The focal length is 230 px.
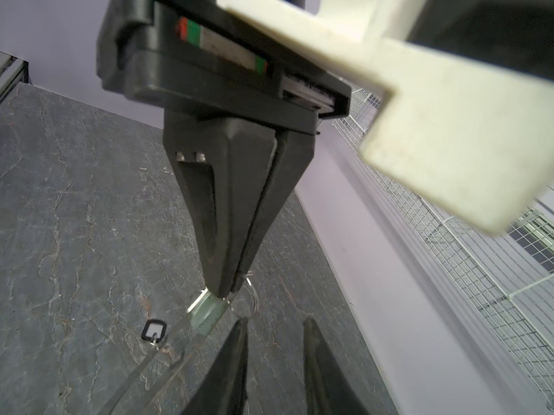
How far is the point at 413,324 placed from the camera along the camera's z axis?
1.644 feet

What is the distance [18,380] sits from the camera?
0.232 m

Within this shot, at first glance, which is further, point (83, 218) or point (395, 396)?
point (395, 396)

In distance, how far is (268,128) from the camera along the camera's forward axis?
82mm

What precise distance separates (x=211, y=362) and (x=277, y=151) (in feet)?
1.152

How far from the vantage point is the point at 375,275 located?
58.1 cm

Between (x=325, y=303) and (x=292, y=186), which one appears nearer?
(x=292, y=186)

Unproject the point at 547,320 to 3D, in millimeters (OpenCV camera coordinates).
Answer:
(411, 161, 364)

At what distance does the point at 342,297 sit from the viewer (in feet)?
1.977

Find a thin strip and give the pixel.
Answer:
(140, 370)

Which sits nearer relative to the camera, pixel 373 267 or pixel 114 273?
pixel 114 273

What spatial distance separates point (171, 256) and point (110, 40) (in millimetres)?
391

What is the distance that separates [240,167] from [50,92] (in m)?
0.656

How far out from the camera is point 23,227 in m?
0.309

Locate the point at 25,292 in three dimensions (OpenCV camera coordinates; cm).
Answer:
(-29.8, 9.4, 27.2)

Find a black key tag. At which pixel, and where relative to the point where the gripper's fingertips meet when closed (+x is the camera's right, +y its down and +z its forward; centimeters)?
[154,329], offset (-16.9, 11.0, 22.8)

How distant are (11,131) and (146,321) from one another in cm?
38.3

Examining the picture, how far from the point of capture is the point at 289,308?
0.482 m

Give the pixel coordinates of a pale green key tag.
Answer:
(206, 313)

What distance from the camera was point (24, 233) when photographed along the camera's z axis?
1.003ft
